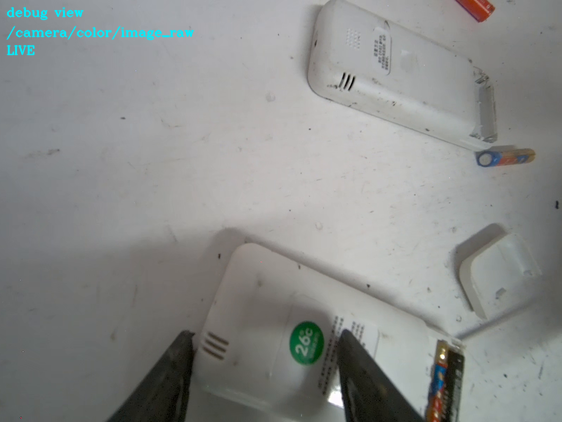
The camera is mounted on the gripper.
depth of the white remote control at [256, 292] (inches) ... 3.7
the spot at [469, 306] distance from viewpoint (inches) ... 5.8
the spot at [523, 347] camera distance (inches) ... 6.1
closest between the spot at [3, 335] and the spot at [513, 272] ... spot at [3, 335]
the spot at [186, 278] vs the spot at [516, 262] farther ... spot at [516, 262]
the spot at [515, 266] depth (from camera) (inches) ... 6.3
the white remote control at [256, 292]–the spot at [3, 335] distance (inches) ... 3.6
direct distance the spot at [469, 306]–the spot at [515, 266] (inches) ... 1.8
